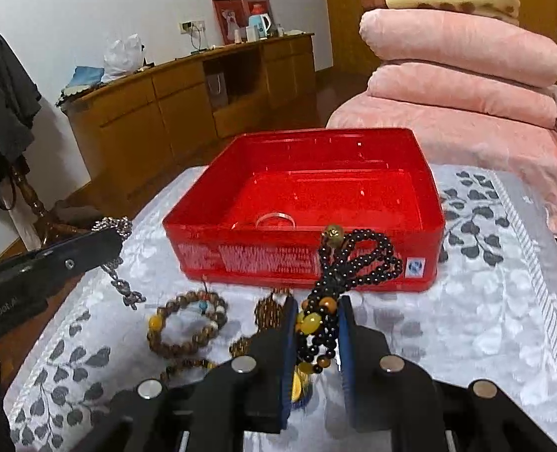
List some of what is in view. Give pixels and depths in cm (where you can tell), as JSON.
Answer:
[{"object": "black bead string", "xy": [356, 255]}, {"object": "cloth", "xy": [489, 330], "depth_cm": 19.0}]

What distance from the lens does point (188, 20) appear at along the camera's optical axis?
6.301 feet

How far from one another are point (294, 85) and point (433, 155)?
211.2 cm

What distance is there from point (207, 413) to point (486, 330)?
0.747ft

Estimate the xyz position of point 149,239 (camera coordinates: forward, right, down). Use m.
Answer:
(0.377, -0.169, 0.017)

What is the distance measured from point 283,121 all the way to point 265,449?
2244 mm

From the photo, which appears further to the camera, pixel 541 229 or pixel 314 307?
pixel 541 229

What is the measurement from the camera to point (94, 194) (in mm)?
1732

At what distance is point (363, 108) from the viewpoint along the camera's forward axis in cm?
82.8

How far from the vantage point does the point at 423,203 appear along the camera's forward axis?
0.987 ft

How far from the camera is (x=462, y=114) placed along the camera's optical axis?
0.73m

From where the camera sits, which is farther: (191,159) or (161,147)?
(191,159)

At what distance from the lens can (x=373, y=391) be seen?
64mm

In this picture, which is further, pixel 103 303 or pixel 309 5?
pixel 309 5

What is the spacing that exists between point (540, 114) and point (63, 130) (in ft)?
7.48

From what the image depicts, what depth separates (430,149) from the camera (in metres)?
0.67

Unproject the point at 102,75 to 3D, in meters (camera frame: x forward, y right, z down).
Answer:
(1.431, -1.070, -0.878)

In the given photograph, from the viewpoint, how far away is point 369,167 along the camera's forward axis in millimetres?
418
